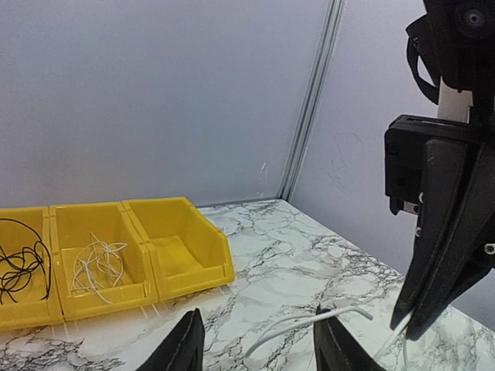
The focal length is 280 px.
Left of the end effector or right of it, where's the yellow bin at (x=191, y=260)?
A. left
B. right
A.

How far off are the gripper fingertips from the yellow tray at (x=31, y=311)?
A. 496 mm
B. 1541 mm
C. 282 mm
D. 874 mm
C.

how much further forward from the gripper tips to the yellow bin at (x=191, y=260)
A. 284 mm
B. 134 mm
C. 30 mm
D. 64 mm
A.

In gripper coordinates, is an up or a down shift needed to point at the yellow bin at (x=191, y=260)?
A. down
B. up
A.

